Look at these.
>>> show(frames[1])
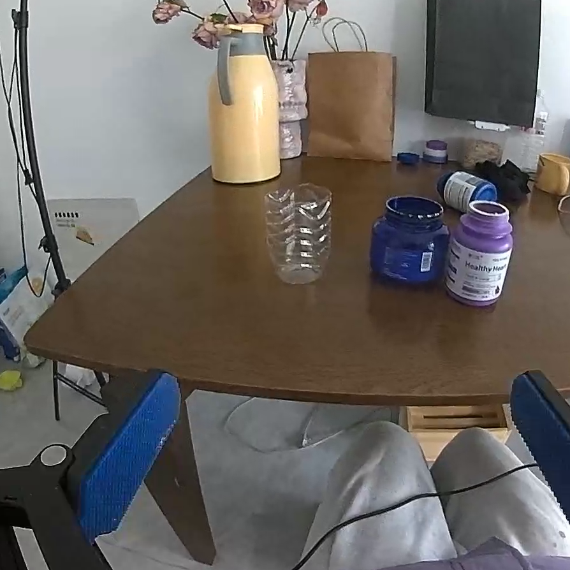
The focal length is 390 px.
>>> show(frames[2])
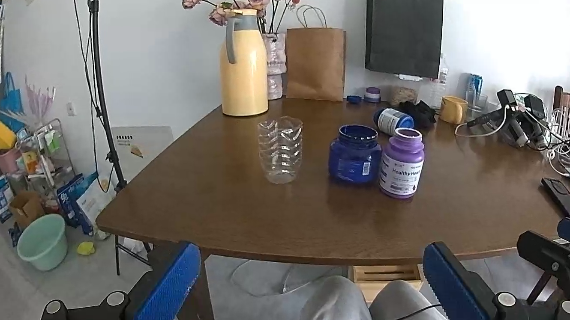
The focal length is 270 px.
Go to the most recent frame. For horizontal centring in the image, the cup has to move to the left.
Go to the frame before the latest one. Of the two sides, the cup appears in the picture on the right.
